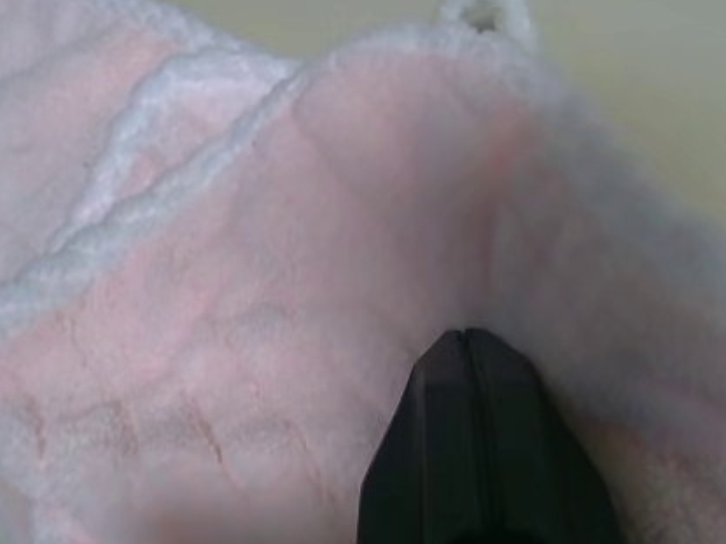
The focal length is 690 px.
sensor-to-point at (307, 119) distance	145 mm
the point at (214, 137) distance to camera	166 mm
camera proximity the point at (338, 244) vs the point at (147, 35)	the point at (338, 244)
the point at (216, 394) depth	142 mm
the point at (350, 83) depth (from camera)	139 mm
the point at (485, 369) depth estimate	105 mm
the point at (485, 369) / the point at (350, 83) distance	66 mm
